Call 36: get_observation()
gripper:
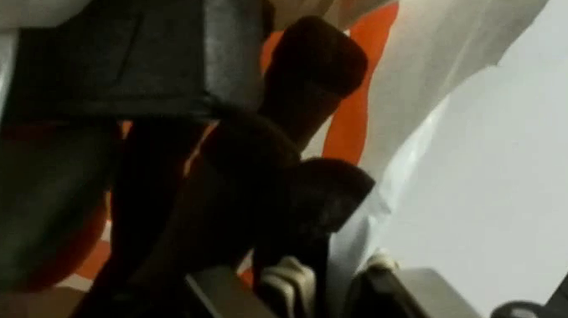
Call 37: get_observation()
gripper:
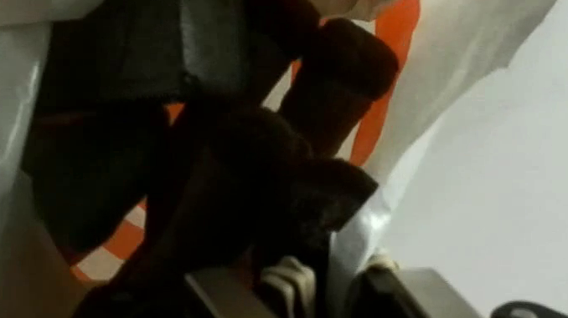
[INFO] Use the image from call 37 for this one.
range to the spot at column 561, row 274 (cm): 47.5
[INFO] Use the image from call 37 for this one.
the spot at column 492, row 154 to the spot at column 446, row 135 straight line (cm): 3.7
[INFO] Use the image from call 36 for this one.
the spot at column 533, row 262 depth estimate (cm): 48.1
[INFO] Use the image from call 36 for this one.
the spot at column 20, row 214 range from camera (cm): 14.7
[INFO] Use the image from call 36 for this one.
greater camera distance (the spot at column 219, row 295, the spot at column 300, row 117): spot at column 300, row 117
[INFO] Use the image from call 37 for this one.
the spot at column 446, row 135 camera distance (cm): 39.0
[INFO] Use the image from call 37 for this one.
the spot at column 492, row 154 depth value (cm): 40.5
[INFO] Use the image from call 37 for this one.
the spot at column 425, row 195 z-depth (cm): 41.1
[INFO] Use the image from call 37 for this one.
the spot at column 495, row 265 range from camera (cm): 45.7
